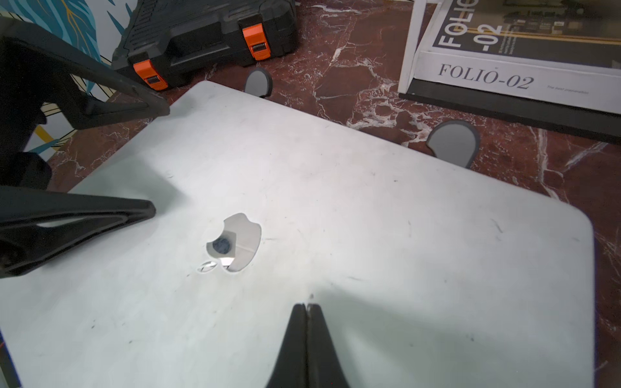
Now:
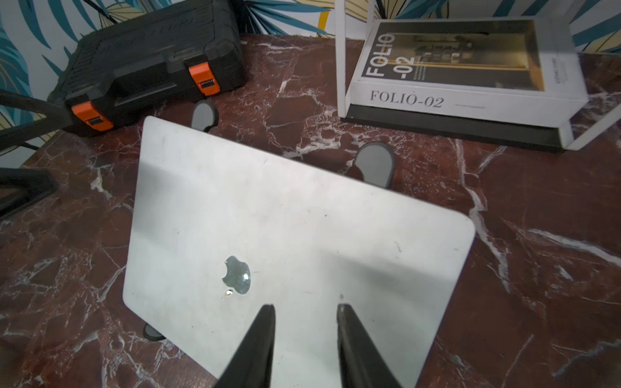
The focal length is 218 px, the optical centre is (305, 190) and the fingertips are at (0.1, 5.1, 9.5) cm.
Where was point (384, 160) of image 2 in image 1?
[465, 140]
